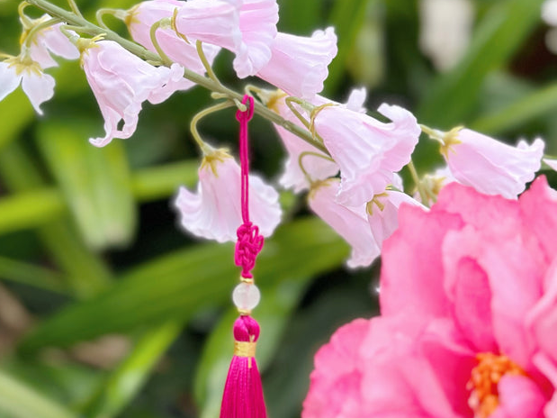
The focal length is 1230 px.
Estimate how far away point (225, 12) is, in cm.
22.7
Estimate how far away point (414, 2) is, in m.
0.653
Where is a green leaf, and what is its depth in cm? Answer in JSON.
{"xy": [189, 286], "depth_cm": 47.4}
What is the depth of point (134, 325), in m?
0.485
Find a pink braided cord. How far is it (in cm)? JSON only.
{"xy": [247, 229], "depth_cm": 25.1}
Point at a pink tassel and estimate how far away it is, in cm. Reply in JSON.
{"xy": [243, 402], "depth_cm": 24.9}
